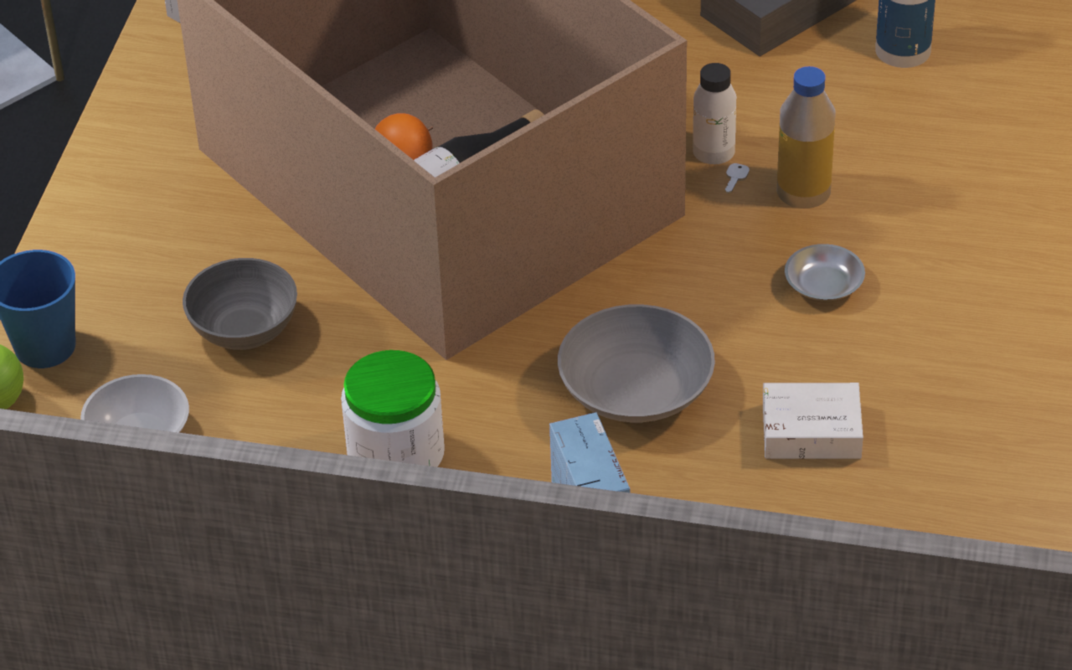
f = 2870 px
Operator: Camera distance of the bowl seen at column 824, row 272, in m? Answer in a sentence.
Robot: The distance between the camera and the bowl seen at column 824, row 272 comes out to 2.74 m.
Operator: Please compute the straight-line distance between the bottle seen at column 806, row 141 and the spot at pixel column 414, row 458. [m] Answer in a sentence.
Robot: The distance from the bottle seen at column 806, row 141 to the spot at pixel column 414, row 458 is 0.52 m.
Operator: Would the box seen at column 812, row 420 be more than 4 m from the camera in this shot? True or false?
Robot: False
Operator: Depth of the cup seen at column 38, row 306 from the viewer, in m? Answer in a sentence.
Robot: From the lens, the cup seen at column 38, row 306 is about 2.62 m away.
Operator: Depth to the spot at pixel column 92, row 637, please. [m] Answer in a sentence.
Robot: The spot at pixel column 92, row 637 has a depth from the camera of 2.26 m.
